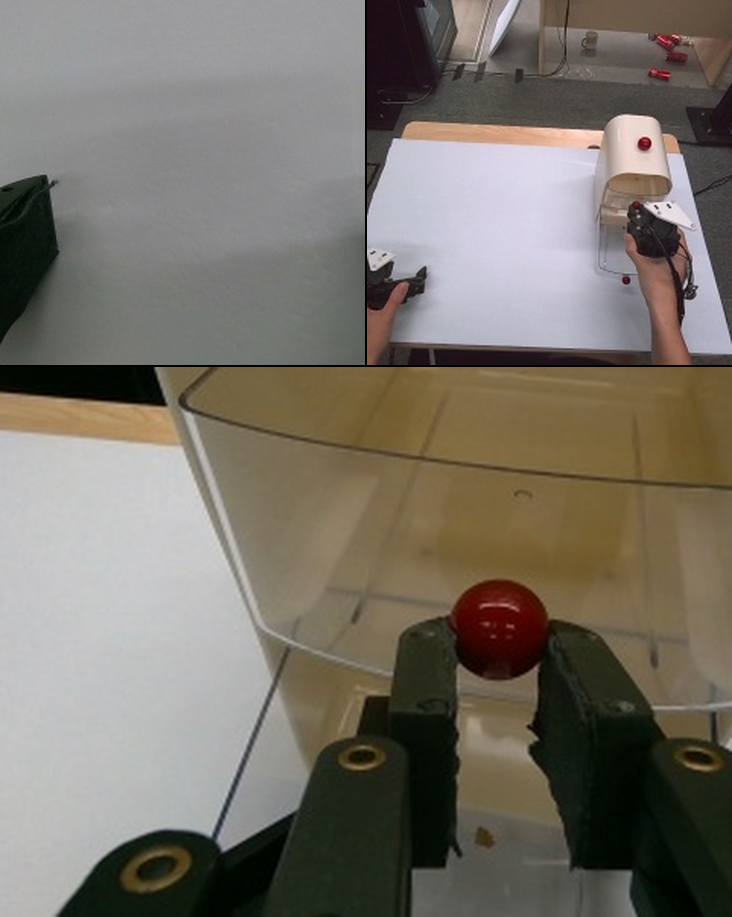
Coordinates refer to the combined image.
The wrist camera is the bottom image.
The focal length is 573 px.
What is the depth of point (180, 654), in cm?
27.5
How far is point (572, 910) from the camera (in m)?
0.197
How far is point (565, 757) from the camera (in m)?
0.087
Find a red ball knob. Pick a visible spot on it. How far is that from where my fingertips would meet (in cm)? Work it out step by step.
Where the fingertips would meet: at (495, 665), depth ≈ 11.2 cm
Red ball knob: at (499, 626), depth ≈ 10.5 cm
Ahead = object depth - fingertip depth = 10.5 - 11.2 = -0.7 cm
Right of the fingertips ≈ 0.0 cm
Down from the fingertips ≈ -0.8 cm
Total distance = √(ahead² + right² + down²) = √((-0.7)² + 0.0² + (-0.8)²) = 1.1 cm
